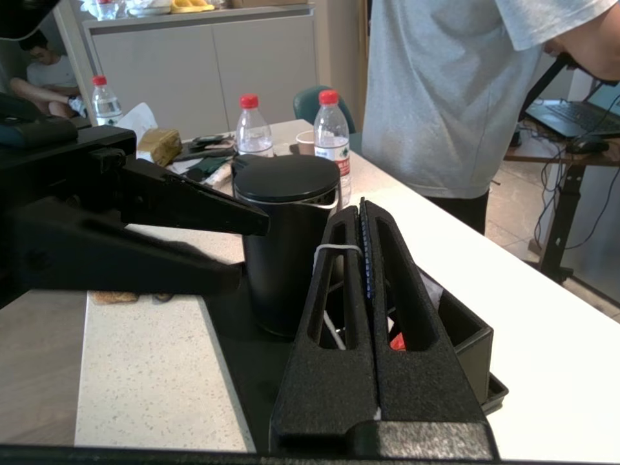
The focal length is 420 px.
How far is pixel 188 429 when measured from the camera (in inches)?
16.42

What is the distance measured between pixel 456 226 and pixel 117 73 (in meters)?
1.773

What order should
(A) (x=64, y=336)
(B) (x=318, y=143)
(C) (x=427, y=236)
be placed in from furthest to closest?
(A) (x=64, y=336), (B) (x=318, y=143), (C) (x=427, y=236)

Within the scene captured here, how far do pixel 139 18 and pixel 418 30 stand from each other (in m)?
1.508

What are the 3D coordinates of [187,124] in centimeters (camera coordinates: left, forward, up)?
(60.6, 209.0, 53.8)

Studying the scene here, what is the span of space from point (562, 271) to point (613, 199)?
1.100ft

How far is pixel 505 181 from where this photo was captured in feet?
8.163

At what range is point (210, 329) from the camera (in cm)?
54.2

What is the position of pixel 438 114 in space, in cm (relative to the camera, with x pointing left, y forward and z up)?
(-26.4, 84.1, 24.1)

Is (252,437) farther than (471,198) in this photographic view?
No

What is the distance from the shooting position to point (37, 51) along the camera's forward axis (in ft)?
11.482

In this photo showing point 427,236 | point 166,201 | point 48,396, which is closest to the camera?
point 166,201

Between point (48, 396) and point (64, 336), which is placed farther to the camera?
point (64, 336)

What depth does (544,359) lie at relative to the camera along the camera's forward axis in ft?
1.444

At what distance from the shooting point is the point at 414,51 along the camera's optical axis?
0.819 m

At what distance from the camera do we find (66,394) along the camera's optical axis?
1557mm

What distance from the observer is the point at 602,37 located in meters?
0.647

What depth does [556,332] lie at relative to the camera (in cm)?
47.0

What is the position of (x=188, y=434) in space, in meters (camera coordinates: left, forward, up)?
(0.119, 0.413, -0.199)

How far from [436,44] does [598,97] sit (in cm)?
80.2

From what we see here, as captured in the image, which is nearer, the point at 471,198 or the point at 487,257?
the point at 487,257

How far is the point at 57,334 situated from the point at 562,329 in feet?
6.556

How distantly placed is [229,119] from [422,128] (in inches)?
58.87
